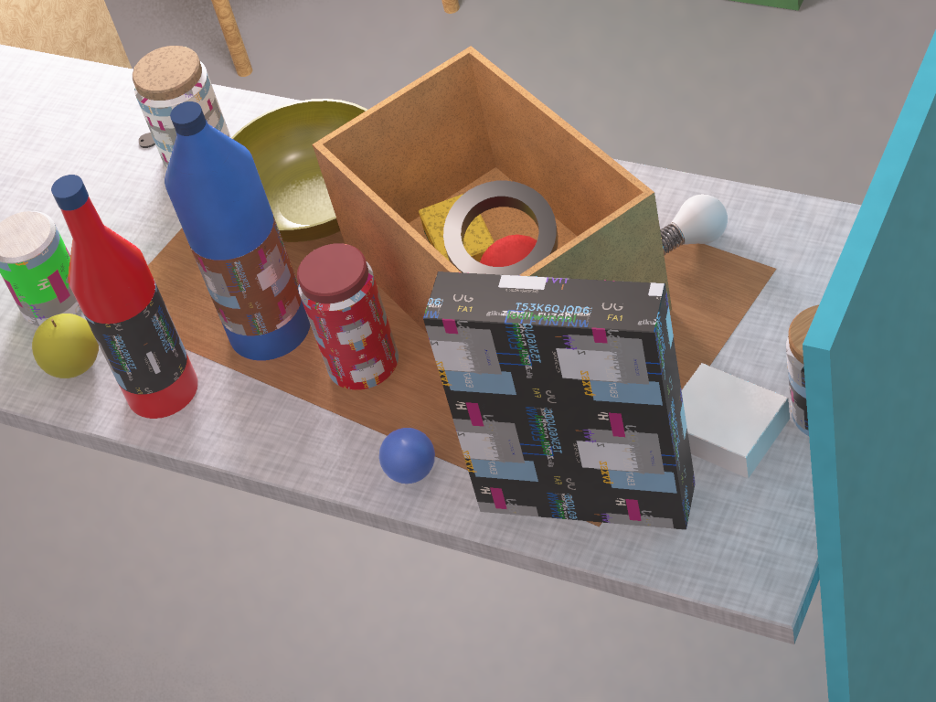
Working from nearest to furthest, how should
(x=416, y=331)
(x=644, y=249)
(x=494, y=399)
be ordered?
1. (x=494, y=399)
2. (x=644, y=249)
3. (x=416, y=331)

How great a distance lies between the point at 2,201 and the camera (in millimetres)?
2263

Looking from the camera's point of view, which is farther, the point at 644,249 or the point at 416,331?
the point at 416,331

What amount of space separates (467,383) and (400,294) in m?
0.33

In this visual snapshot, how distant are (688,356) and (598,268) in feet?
0.47

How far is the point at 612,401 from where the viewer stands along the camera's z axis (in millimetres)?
1678

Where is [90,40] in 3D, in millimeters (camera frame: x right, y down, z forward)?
(-586, -482, 3053)

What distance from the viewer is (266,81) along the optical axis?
341.9 centimetres

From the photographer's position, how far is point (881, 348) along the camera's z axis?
1551 mm

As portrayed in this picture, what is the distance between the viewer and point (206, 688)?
103.92 inches

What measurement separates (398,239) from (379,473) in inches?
9.00

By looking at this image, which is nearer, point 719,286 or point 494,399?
point 494,399

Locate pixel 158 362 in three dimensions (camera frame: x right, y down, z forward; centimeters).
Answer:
(-30.7, 1.1, 195.1)

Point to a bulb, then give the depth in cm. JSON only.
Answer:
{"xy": [696, 223], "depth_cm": 199.3}

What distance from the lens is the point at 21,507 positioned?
289.9cm

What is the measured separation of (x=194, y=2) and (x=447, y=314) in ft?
6.90

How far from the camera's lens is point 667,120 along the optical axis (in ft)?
10.44

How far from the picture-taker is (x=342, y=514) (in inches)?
75.27
